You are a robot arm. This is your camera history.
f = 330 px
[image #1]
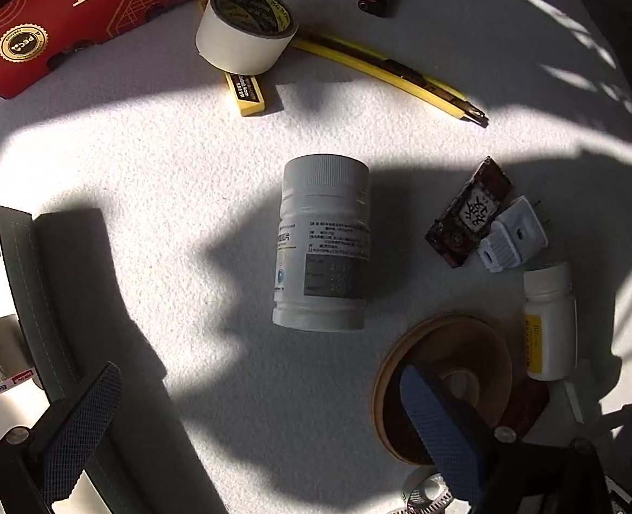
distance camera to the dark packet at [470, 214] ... 16 cm
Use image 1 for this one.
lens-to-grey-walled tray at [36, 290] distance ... 13 cm
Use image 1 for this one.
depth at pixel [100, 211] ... 15 cm
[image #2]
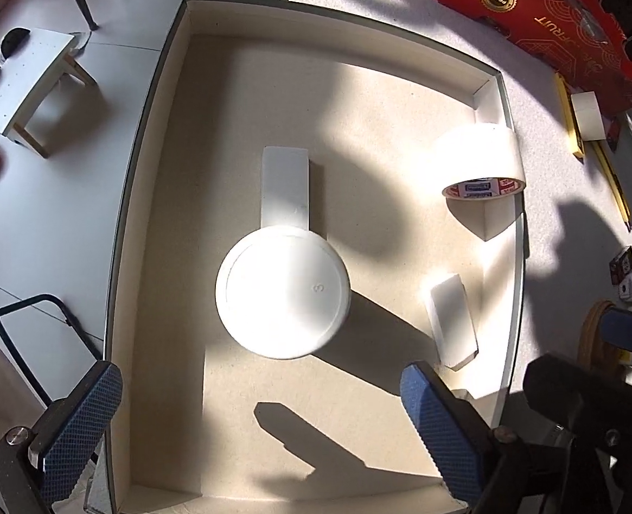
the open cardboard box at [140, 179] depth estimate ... 13 cm
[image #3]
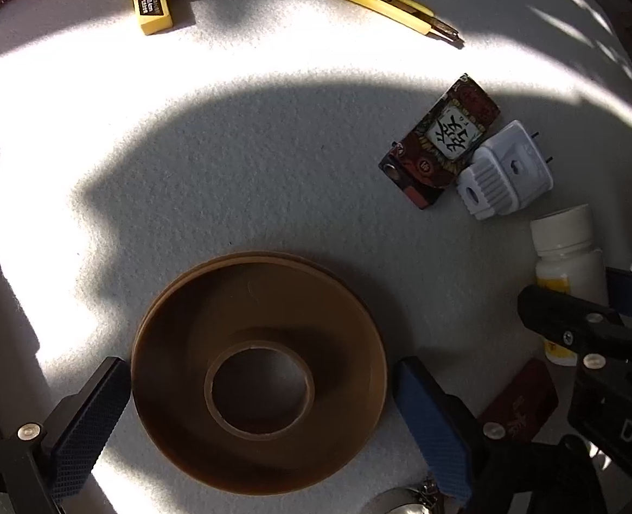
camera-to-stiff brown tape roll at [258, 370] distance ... 11 cm
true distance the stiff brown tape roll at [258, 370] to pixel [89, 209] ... 9 cm
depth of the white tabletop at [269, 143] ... 11 cm
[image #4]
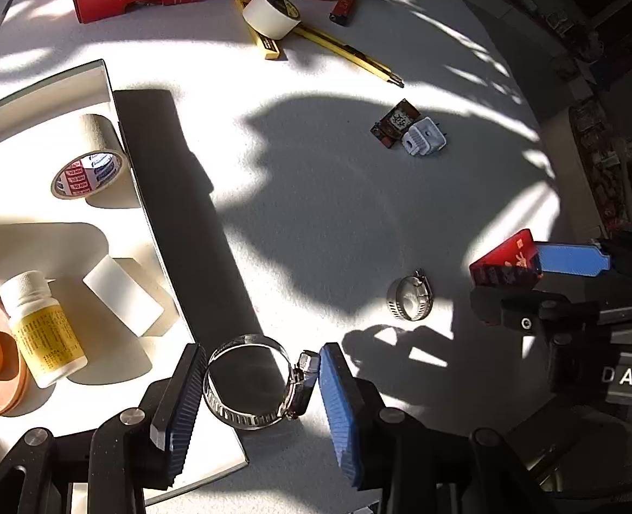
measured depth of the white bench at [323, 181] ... 25 cm
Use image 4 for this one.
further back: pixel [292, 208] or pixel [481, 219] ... Pixel [481, 219]
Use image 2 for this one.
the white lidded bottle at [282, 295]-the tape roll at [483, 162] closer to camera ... The white lidded bottle
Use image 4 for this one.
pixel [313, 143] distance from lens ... 26 cm
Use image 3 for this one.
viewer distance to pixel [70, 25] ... 10 cm
